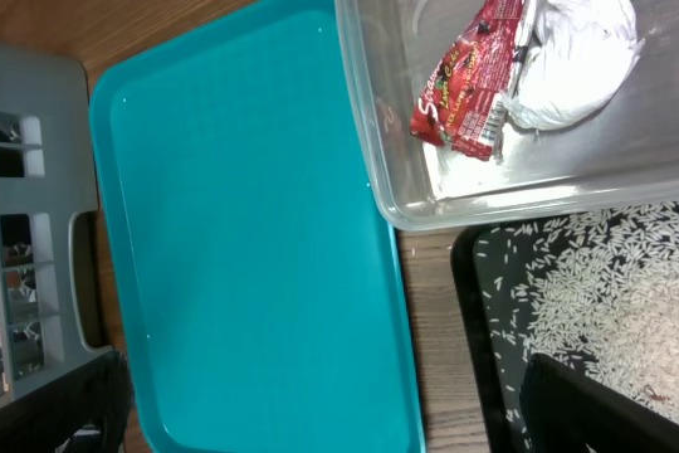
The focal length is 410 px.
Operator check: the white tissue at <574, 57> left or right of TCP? right
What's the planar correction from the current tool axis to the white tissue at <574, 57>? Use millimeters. right: 137 mm, up: 63 mm
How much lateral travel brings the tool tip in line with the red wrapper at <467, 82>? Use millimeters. right: 91 mm
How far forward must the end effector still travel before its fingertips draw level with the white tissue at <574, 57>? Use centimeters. 17 cm
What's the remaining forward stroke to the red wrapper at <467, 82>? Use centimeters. 21 cm
